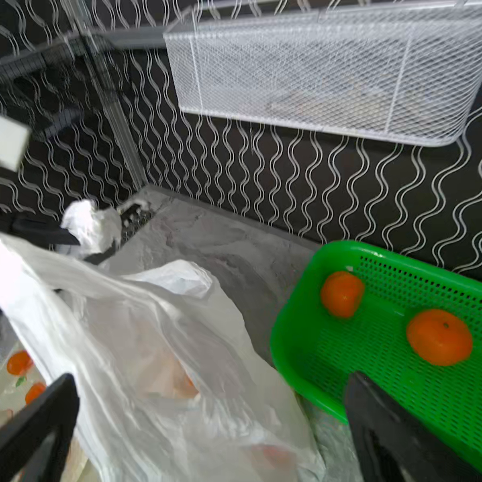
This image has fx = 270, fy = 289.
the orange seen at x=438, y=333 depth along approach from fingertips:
232 mm
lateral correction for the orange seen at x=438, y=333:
Right
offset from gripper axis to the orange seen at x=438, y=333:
325 mm to the right / 207 mm down
